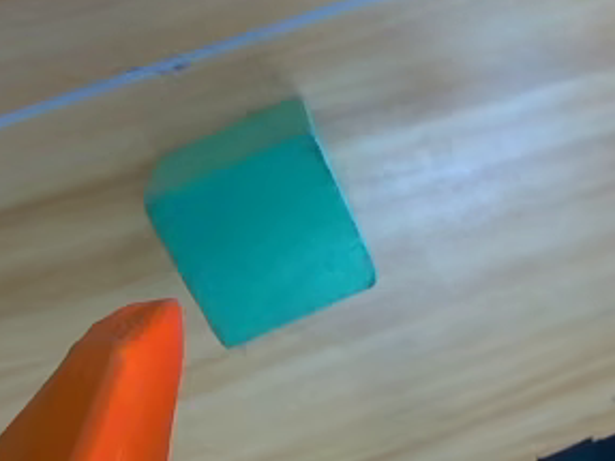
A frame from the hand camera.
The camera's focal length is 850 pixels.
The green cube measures 40 mm across.
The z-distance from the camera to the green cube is 187 mm.
